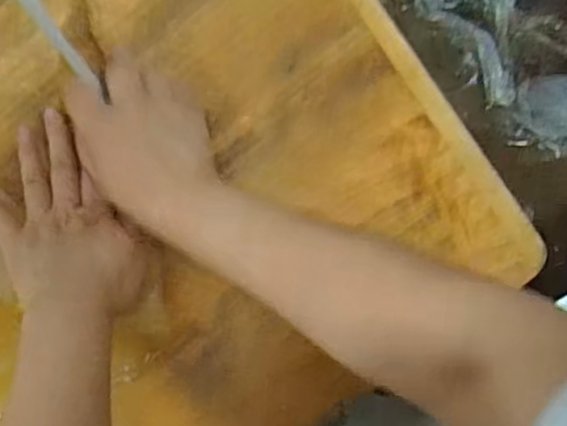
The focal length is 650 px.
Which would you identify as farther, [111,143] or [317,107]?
[317,107]

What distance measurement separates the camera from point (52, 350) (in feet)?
1.169

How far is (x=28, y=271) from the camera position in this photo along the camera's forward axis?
40.3cm

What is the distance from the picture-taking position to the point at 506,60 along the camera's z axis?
68.2 cm

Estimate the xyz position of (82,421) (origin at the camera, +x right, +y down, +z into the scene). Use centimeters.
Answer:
(-10.4, 10.9, 32.7)

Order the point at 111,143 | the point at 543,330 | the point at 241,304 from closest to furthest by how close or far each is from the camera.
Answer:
the point at 543,330 < the point at 111,143 < the point at 241,304

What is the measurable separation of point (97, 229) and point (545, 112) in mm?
468

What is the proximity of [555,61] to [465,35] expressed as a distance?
9.5 cm

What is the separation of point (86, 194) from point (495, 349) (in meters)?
0.284

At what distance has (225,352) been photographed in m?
0.466

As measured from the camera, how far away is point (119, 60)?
1.457 ft

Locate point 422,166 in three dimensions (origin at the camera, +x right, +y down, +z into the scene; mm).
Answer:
(100, -31, 475)

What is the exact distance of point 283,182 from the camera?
47.3cm

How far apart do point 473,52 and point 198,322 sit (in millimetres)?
407

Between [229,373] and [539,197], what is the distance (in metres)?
0.405

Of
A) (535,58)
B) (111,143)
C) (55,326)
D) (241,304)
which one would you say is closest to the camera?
(55,326)

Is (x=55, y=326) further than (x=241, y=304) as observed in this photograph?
No

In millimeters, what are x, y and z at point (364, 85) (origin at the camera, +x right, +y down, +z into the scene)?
(58, -87, 483)

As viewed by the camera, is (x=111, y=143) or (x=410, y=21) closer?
(x=111, y=143)

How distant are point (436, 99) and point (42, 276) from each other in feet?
0.966

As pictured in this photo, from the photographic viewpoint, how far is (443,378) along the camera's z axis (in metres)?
0.311

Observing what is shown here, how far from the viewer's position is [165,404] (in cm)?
45.6

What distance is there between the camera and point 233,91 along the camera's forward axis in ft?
1.590
